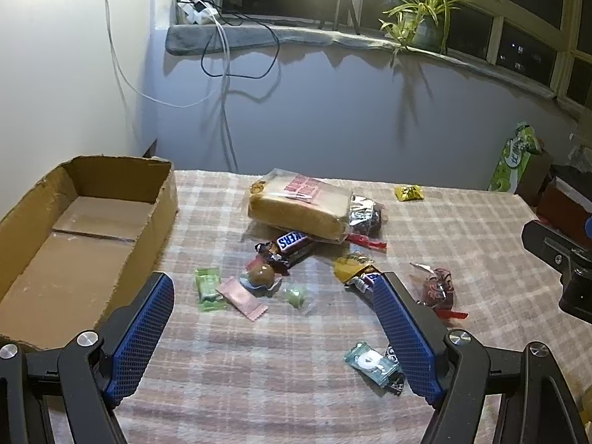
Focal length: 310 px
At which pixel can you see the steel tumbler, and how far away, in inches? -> not visible
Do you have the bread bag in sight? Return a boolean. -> true
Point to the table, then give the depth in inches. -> 453,212, 16 in
